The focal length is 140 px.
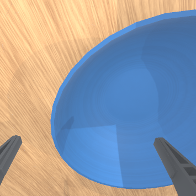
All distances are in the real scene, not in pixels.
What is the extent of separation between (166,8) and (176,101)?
4.21 inches

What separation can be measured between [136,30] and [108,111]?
0.112 m

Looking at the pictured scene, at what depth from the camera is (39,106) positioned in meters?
0.182

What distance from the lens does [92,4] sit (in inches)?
5.09

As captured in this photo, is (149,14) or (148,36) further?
(149,14)

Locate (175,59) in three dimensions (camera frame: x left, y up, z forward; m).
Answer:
(-0.079, 0.039, 0.151)

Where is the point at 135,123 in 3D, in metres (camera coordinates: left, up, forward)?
(-0.052, -0.036, 0.203)

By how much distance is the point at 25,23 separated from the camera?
13.1 centimetres

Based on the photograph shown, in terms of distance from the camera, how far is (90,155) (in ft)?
0.571

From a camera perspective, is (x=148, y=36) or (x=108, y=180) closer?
(x=148, y=36)

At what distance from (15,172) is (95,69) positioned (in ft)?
0.832

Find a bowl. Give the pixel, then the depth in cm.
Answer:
[146,100], 18.5 cm

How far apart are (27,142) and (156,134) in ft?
0.636

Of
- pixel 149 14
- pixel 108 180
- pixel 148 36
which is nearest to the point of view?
pixel 148 36

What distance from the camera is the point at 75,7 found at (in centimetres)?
12.9

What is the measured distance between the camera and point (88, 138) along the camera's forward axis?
17.7 centimetres

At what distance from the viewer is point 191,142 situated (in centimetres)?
18.2

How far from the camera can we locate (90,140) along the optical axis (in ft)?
0.589
